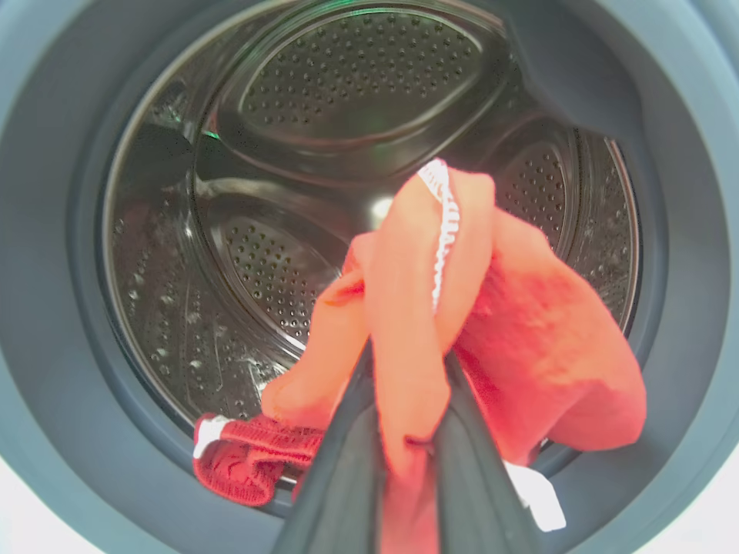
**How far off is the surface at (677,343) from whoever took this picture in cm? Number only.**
14.2

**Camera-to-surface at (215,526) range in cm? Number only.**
21.5

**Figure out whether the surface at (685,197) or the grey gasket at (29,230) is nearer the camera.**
surface at (685,197)

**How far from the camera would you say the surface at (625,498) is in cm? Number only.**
16.0

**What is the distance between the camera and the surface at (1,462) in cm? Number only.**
17.1

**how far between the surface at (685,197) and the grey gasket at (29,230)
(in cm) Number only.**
24.2

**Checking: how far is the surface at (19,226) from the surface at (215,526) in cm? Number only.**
17.7

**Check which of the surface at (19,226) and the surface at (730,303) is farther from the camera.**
surface at (19,226)

